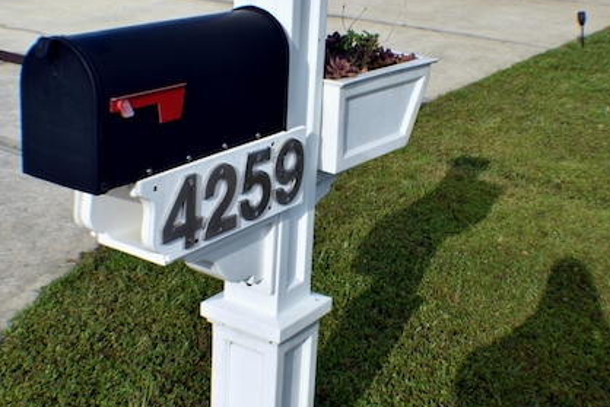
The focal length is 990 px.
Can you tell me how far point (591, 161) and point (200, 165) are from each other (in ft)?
15.5

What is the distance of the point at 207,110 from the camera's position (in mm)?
2510

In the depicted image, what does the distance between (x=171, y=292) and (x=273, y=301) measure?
1820 millimetres

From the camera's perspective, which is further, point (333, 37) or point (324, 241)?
point (324, 241)

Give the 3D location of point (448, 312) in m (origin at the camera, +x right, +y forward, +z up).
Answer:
(0.67, 4.64, -0.51)

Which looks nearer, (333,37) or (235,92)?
(235,92)

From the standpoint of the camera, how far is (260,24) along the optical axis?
2.70 meters

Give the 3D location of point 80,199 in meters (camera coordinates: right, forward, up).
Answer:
(-0.56, 2.51, 0.01)

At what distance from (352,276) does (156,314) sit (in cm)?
101

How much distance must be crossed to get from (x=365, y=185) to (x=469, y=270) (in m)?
1.29

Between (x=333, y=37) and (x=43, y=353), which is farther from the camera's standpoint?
(x=43, y=353)

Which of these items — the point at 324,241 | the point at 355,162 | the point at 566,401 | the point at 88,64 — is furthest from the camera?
the point at 324,241

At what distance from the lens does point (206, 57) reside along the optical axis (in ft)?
8.15

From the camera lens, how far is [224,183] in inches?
101

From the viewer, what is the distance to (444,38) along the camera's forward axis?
1018cm

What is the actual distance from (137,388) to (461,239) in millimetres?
2130

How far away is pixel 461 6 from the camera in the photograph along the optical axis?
11948mm

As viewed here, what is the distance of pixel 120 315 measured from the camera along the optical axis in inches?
178

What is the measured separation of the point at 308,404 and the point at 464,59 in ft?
21.6

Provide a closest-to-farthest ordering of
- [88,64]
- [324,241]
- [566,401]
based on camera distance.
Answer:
[88,64] < [566,401] < [324,241]

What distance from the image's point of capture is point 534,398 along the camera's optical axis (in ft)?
13.1

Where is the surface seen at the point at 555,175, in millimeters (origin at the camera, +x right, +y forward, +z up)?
(1618, 6377, 179)

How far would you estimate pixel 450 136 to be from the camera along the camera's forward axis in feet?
23.4
